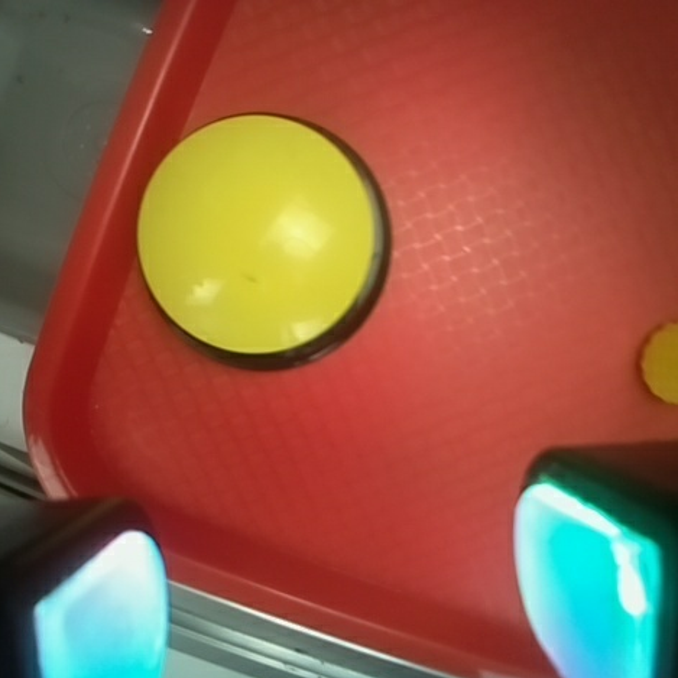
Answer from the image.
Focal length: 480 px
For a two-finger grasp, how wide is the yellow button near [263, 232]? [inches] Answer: 2.9 inches
